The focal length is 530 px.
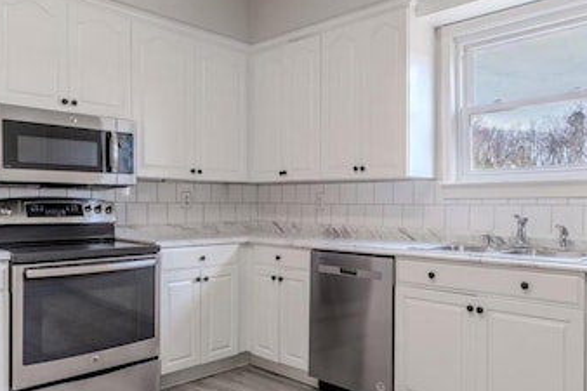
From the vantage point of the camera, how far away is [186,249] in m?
3.38

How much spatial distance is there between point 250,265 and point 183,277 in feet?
1.70

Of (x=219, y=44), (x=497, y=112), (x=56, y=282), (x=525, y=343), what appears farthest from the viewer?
(x=219, y=44)

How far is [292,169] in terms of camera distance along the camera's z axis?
3.85m

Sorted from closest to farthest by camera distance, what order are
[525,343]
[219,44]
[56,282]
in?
[525,343] → [56,282] → [219,44]

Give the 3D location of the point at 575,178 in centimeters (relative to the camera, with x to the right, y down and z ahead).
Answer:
(150, -9, 279)

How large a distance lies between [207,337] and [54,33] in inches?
79.8

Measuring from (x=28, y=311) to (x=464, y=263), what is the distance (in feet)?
6.97

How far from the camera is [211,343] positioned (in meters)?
3.49

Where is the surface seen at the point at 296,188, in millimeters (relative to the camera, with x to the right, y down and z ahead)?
(28, -45, 4237)

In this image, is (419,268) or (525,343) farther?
(419,268)

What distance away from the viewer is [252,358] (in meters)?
3.77

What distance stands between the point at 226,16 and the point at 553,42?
7.49ft

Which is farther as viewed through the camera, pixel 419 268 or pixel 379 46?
pixel 379 46

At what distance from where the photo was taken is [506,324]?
2.35 m

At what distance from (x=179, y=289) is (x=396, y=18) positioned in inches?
83.5

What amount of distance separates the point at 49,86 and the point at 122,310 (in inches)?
52.0

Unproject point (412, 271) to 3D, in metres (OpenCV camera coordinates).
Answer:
(0.62, 0.40, 2.73)

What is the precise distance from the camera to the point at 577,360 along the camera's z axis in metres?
2.12

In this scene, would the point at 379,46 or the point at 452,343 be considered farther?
the point at 379,46

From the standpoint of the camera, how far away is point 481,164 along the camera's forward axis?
3274 millimetres

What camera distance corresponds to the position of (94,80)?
3.31 metres

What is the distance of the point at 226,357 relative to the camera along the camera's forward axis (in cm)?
360
